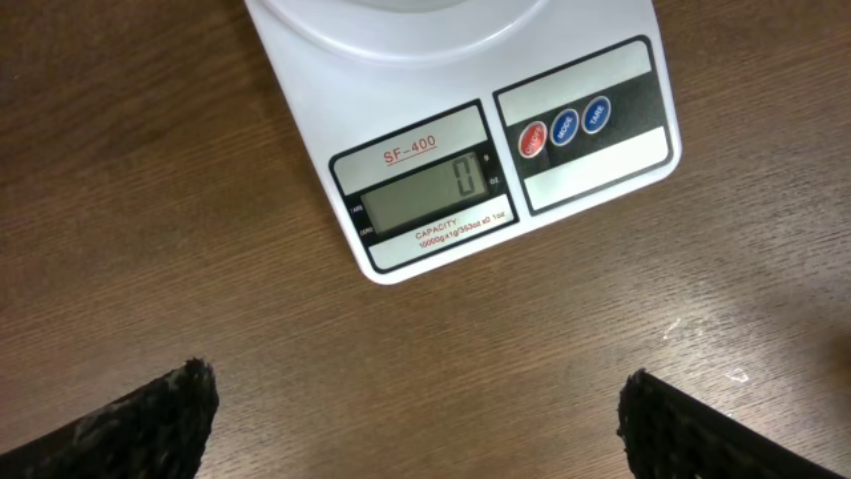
The approach depth from the fingertips to the scale at x=483, y=107 is about 4.5 inches.
The off-center distance of the scale at x=483, y=107 from the gripper centerline is 1.0 inches to the right.
In the gripper's frame, the scale at x=483, y=107 sits relative to its pointing line, up or down, at 1.7 inches up.
